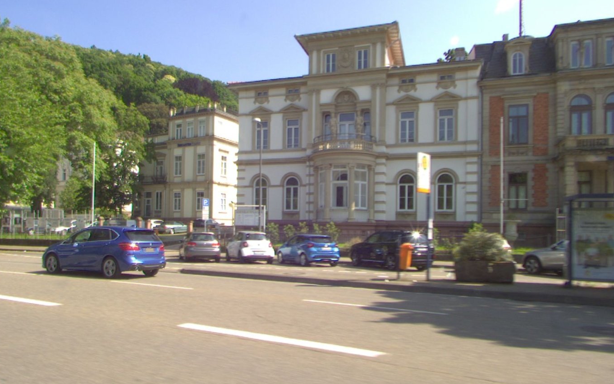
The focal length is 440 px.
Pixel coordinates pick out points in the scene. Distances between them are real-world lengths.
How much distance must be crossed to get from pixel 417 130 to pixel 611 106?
11023 mm

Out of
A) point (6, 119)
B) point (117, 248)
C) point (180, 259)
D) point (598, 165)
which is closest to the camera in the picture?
point (117, 248)

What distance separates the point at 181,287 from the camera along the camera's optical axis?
35.9 ft

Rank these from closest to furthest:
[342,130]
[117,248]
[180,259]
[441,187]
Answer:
[117,248], [180,259], [342,130], [441,187]

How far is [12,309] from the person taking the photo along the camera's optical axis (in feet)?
23.3

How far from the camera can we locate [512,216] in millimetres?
25770

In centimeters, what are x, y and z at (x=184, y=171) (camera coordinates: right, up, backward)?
(-1471, 241, -5257)

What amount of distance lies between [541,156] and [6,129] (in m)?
32.9

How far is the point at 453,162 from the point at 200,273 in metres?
20.5

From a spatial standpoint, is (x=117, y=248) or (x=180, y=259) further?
(x=180, y=259)

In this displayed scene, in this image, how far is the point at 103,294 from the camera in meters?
9.21

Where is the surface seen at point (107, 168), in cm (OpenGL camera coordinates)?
(-2651, 294, -5762)

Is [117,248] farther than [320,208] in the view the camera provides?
No

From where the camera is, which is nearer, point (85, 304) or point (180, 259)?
point (85, 304)

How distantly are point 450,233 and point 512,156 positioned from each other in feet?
19.6

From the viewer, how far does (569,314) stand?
339 inches

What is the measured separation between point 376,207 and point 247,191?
9969 millimetres

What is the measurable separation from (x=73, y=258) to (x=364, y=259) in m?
12.2

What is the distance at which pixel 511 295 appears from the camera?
10706 millimetres

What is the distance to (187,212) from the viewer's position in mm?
52106

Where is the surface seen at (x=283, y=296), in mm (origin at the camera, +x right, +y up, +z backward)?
(-537, -2244, -9720)

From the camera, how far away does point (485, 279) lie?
12.4 meters

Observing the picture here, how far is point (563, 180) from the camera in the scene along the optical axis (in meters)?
27.5
